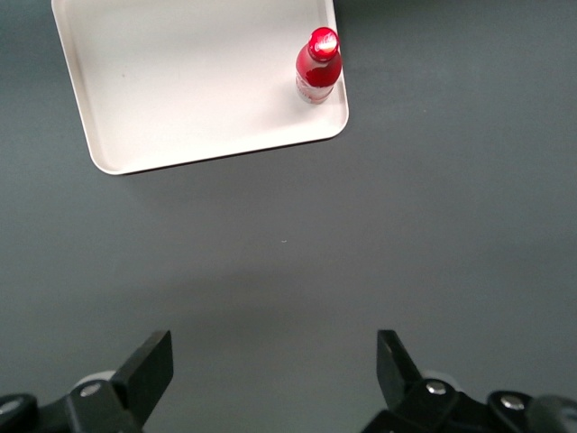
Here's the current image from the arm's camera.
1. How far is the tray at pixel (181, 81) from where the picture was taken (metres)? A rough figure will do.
0.49 m.
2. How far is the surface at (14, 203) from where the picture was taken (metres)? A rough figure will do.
0.52 m.
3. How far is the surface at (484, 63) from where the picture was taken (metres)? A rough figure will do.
0.50 m.
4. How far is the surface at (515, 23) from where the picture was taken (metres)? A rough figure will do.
0.49 m.
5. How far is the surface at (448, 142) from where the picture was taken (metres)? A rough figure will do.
0.51 m.
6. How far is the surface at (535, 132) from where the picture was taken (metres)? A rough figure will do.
0.51 m.
